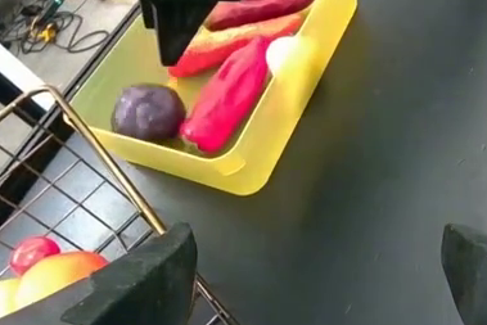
Q: Where is the purple beet relative to the red fruit at 36,248 in the image, left or right?
A: right
Q: On screen, must the red fruit at 36,248 move down or up to reach the purple beet?
A: up
